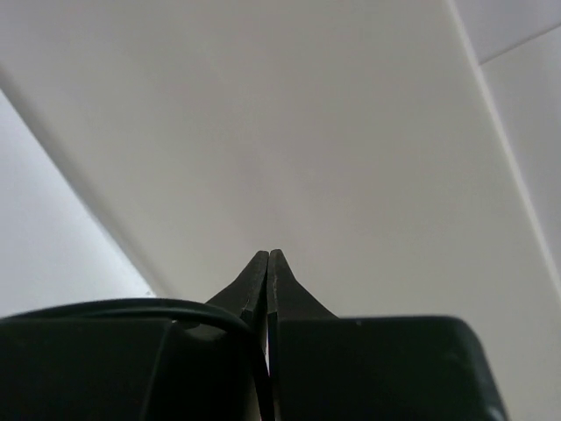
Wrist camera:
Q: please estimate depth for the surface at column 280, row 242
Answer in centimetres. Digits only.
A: 46.1
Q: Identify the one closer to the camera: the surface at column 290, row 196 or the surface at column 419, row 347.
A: surface at column 419, row 347
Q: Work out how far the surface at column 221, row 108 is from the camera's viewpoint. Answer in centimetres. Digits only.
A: 40.0
